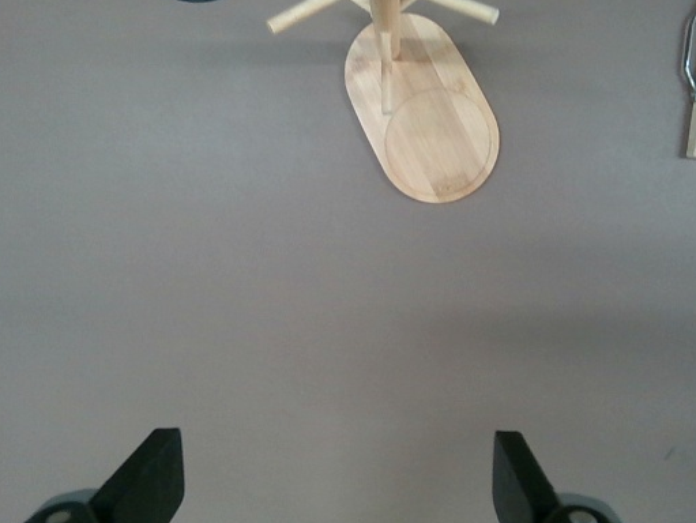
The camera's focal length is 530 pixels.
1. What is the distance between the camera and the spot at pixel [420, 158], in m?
Approximately 0.600 m.
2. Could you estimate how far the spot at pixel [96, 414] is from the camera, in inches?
Approximately 27.4 in.
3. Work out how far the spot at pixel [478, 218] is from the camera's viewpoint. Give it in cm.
Approximately 61.3 cm.
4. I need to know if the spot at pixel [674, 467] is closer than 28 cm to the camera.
No.
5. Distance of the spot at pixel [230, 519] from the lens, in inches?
Approximately 27.6 in.
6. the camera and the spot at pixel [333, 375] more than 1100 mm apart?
No.
